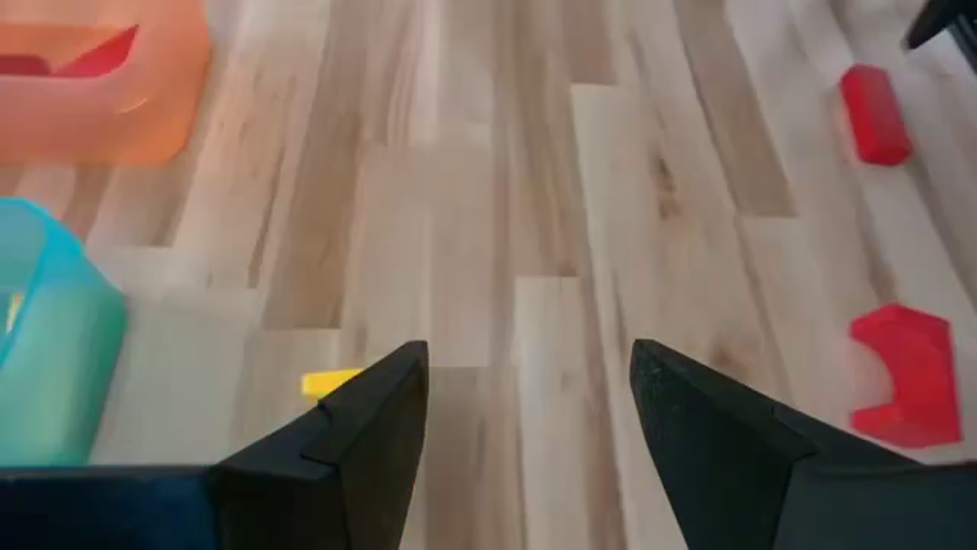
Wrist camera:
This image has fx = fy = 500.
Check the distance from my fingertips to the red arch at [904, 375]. Looks like 9.4 in.
